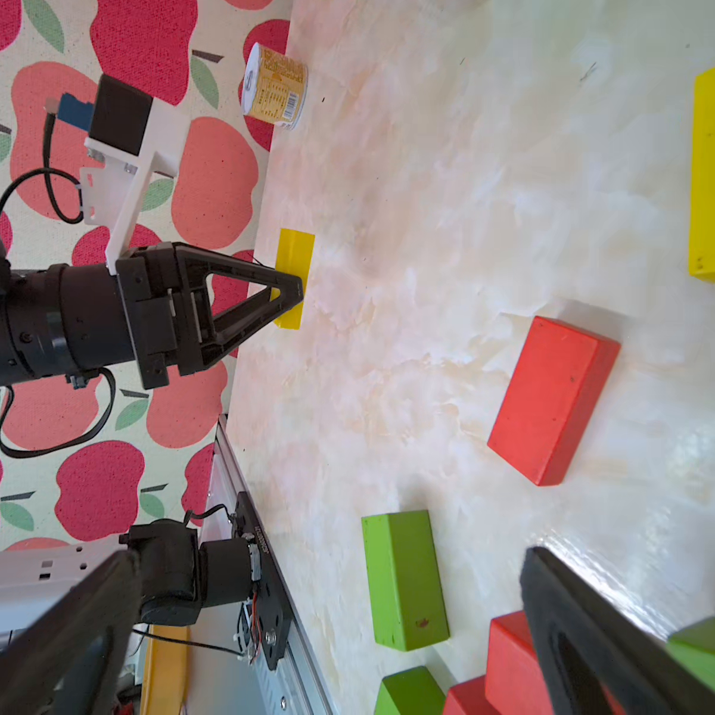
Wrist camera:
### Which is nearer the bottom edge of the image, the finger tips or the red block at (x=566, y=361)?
The finger tips

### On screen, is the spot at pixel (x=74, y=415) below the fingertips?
No

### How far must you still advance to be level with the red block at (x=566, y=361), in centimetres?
Around 7.6 centimetres

